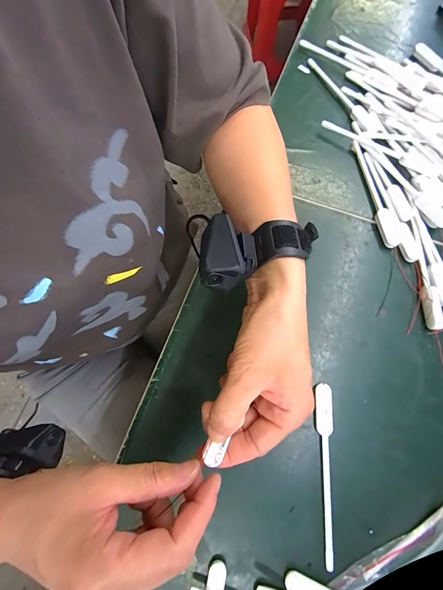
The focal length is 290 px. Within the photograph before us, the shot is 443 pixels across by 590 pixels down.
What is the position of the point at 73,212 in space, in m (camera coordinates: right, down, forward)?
(-0.107, -0.060, 0.210)

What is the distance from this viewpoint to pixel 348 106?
0.370 metres

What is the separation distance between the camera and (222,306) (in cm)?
30.2

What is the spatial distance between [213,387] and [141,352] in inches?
8.62

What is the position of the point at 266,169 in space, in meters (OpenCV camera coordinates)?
(0.041, -0.114, 0.264)

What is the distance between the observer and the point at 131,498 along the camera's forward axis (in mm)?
177

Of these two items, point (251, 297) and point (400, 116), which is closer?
point (251, 297)

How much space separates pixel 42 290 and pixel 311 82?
1.371 feet

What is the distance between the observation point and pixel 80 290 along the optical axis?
10.49 inches

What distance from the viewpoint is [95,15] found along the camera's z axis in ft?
0.547

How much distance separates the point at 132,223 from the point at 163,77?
0.373 feet

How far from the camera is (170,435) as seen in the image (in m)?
0.271

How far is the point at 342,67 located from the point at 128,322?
0.441 meters

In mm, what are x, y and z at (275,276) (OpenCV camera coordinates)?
(40, -14, 216)

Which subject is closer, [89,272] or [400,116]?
[89,272]

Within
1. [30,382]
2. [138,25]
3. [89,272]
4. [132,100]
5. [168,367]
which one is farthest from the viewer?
[30,382]

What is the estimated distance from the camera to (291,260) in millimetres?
220

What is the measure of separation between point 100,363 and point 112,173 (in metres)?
0.302

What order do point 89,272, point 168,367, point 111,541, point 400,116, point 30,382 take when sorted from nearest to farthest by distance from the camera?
point 111,541 < point 89,272 < point 168,367 < point 400,116 < point 30,382

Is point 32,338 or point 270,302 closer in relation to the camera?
point 270,302

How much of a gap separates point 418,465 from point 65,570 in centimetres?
28.4

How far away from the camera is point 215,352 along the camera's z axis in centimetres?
29.0

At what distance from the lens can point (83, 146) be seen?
198 mm
